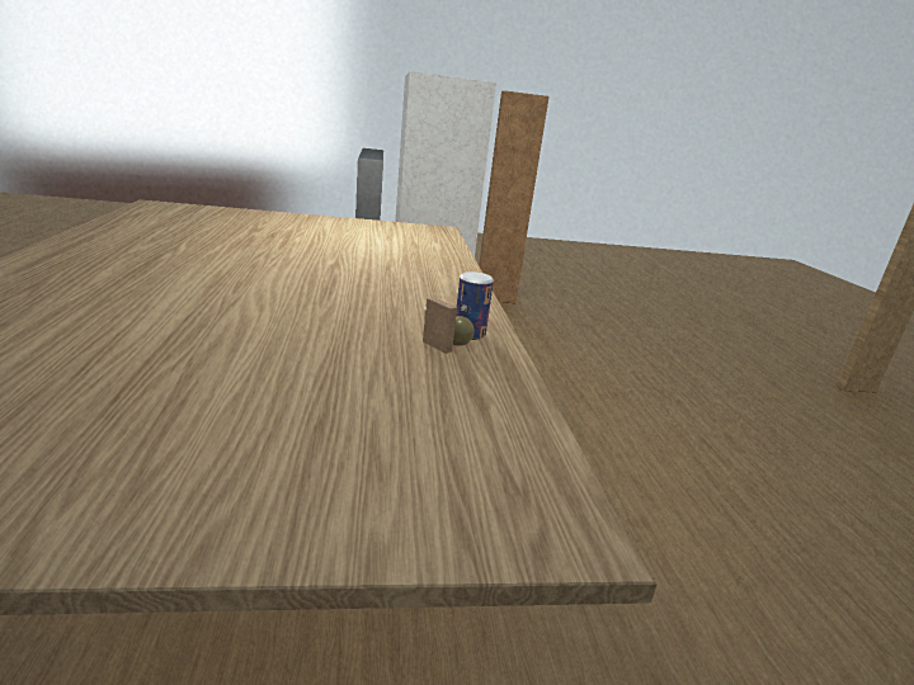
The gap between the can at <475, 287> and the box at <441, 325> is 0.061 metres.
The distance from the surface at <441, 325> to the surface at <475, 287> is 0.104 metres.
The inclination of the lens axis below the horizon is 23°.
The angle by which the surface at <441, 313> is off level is 89°.
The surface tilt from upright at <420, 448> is 90°.
